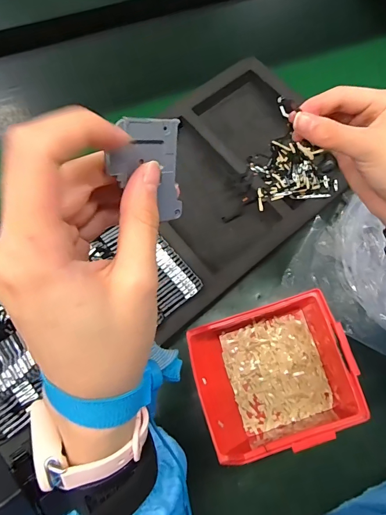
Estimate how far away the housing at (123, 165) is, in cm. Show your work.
Endpoints: (161, 118), (161, 222)
Physical size ≈ 4.8 cm
Size in pixels = 222 - 118 = 104 px
Focal length ≈ 330 px
Distance from the camera = focal length × physical size / size in pixels = 330 × 4.8 / 104 = 15.2 cm
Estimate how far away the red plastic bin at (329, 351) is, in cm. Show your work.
Endpoints: (200, 405), (353, 355)
Physical size ≈ 15.4 cm
Size in pixels = √((353 - 200)² + (405 - 355)²) = 161 px
Distance from the camera = focal length × physical size / size in pixels = 330 × 15.4 / 161 = 31.6 cm
